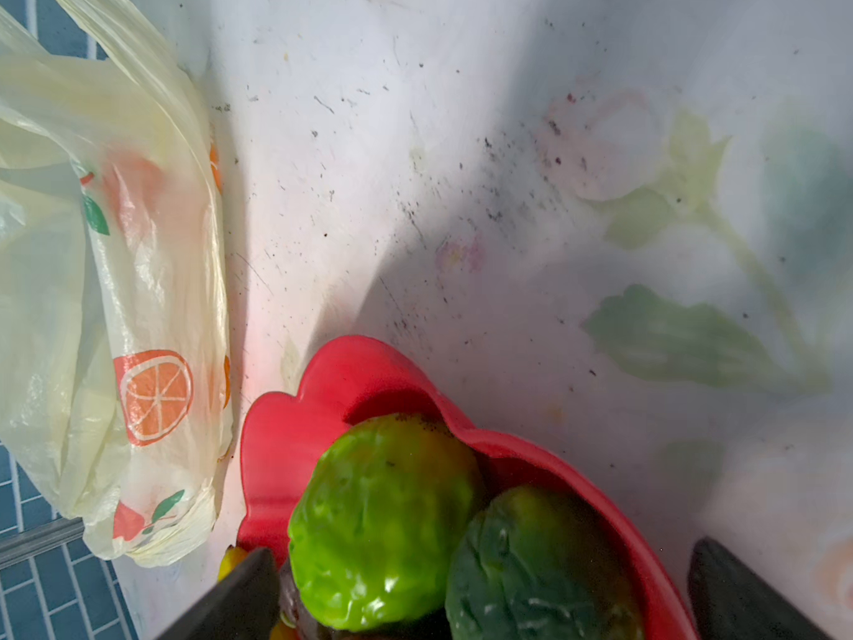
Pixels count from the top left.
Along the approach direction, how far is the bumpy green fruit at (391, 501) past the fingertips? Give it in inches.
About 1.1in.
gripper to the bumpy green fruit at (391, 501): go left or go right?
Left.
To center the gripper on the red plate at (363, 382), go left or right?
Left.
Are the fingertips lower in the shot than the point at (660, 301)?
Yes.
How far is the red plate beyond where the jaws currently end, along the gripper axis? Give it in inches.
About 2.8in.
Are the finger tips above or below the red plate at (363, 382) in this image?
Below.
